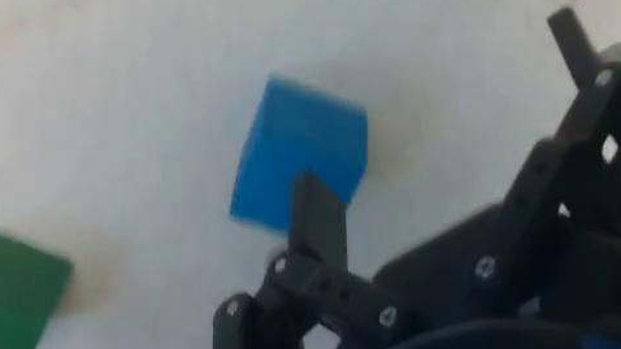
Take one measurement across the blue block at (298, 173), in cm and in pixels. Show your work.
Real span ≈ 6.8 cm
Opposite edges: (279, 229), (327, 95)
Span in the image = √((327 - 279)² + (229 - 95)²) = 142 px
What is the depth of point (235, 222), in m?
0.424
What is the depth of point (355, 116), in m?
0.374
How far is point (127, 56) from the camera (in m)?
0.369
